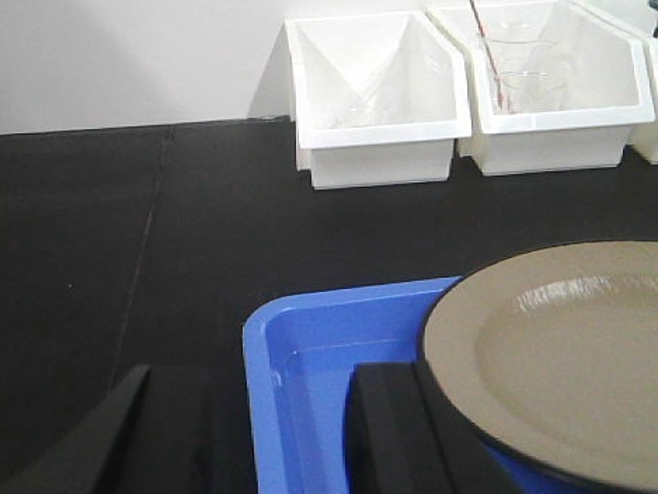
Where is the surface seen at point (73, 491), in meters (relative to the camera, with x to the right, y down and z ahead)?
(-0.028, 0.027, 0.077)

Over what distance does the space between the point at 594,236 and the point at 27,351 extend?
0.43m

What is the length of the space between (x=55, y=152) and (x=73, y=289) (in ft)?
0.90

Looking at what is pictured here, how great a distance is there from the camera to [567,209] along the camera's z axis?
0.60 metres

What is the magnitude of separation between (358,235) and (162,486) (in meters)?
0.50

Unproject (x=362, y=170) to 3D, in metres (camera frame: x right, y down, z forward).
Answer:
(0.031, -0.071, 0.646)

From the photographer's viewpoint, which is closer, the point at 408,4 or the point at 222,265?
the point at 222,265

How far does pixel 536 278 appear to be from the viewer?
1.460 ft

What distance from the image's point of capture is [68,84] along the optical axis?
757mm

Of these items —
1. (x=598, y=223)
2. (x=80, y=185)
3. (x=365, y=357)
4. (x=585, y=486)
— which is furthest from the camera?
(x=80, y=185)

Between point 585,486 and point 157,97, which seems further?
point 157,97

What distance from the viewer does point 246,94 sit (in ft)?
2.62

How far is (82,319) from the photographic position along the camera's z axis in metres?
0.49

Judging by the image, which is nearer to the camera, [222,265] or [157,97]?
[222,265]

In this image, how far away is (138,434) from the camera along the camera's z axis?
94mm

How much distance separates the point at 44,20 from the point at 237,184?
0.28m

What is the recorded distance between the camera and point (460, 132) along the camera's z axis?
620mm

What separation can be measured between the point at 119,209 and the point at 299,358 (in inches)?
10.79

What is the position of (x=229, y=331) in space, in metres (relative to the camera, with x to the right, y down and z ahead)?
(-0.068, 0.058, 0.475)

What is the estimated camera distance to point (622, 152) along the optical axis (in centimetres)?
67.2

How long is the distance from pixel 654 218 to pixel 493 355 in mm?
260

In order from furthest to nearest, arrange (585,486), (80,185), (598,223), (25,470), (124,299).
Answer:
(80,185) → (598,223) → (124,299) → (585,486) → (25,470)

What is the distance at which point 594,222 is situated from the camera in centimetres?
58.5
